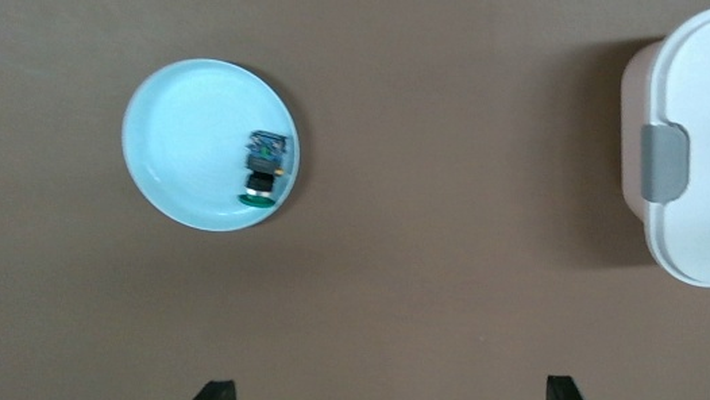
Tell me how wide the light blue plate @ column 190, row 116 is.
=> The light blue plate @ column 190, row 116: about 7.3 in.
